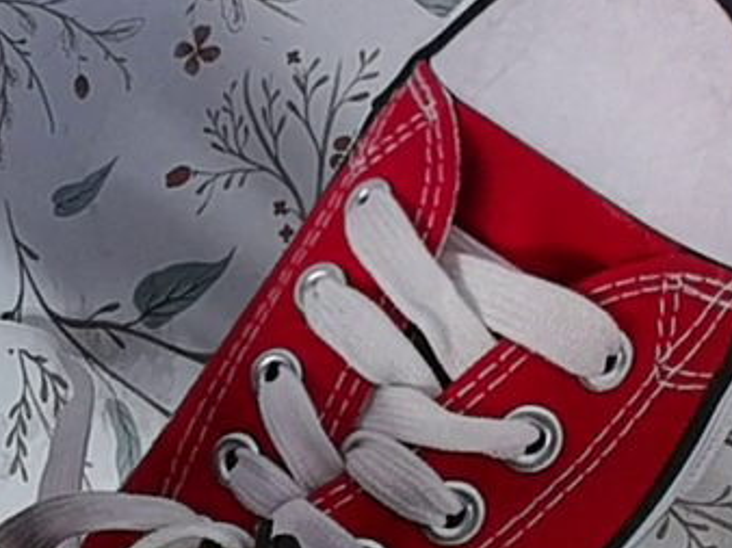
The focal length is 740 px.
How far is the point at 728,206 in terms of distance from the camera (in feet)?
0.347

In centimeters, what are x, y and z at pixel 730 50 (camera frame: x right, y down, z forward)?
(5.9, -3.3, 10.4)

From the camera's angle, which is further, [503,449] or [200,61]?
[200,61]

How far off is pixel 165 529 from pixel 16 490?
0.123m

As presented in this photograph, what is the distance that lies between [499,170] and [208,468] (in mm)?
69

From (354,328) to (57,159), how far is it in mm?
134

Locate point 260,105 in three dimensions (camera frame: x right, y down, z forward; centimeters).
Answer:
(-2.6, -4.3, 18.3)

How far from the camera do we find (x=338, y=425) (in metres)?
0.115

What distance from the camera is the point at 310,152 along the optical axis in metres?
0.177

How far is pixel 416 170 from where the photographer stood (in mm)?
120

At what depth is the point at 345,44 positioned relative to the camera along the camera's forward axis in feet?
0.580

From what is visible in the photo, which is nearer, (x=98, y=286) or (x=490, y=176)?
(x=490, y=176)

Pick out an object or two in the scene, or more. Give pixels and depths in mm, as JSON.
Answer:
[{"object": "shoe", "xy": [564, 235], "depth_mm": 115}]

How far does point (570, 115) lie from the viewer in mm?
112

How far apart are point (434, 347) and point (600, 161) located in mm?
39

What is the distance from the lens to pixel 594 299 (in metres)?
0.108

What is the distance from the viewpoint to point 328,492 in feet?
0.365
